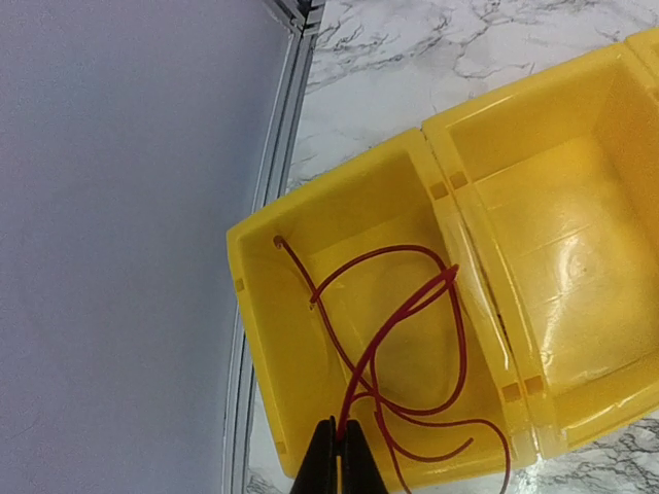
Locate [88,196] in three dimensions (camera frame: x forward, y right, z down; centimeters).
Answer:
(19.2, -16.8, -3.9)

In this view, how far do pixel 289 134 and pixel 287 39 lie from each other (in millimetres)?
148

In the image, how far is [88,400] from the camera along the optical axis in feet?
0.629

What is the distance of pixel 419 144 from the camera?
0.149 metres

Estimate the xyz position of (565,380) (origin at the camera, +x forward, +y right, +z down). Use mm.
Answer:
(165, 136, 75)

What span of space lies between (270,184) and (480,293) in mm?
255

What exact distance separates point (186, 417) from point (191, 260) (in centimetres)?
14.3

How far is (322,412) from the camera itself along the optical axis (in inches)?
7.55

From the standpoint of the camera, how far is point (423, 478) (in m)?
0.157

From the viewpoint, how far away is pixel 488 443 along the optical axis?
0.494 feet

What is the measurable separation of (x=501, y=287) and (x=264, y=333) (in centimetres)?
11.7

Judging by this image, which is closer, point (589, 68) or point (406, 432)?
point (589, 68)

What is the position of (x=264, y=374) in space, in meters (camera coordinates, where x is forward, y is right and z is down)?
(0.166, -0.036, 0.061)

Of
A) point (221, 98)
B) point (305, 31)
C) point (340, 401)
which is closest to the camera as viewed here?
point (340, 401)

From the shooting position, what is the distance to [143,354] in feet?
0.780

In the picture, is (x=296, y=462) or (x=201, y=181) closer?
(x=296, y=462)

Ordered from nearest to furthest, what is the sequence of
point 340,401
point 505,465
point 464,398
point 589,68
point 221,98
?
point 589,68, point 505,465, point 464,398, point 340,401, point 221,98

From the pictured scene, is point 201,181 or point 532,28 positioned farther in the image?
point 201,181

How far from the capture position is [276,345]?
0.180 m

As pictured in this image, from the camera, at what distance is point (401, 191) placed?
0.191 metres

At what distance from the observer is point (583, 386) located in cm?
15.8

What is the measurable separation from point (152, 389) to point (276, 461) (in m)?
0.117
